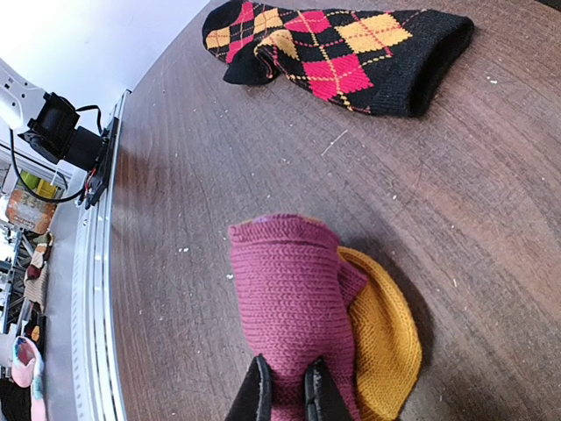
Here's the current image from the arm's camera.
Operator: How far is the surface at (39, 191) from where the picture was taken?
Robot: 69.0 centimetres
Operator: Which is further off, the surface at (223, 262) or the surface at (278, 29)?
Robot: the surface at (278, 29)
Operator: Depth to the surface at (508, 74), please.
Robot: 9.6 centimetres
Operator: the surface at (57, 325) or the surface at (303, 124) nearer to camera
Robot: the surface at (303, 124)
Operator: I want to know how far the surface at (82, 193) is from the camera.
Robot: 41.6 centimetres
